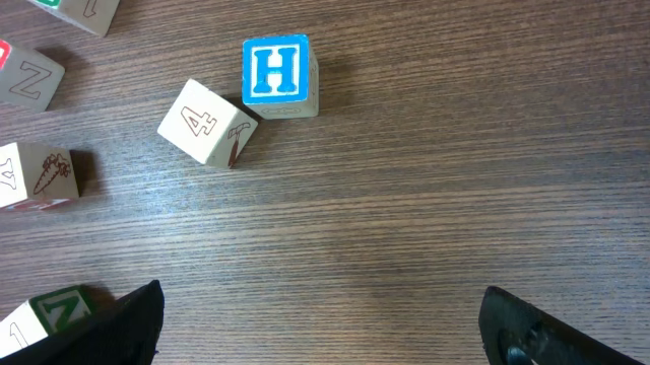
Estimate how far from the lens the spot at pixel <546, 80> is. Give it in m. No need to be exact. ~0.16 m.
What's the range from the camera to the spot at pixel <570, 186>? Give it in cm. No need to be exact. ~16 cm.
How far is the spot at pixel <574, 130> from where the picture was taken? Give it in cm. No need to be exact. ~16 cm.
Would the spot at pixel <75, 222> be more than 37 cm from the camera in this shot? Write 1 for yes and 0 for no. 0
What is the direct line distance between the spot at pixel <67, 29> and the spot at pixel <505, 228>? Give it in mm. ~274 mm.
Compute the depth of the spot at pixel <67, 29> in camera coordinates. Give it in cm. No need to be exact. ~20 cm.
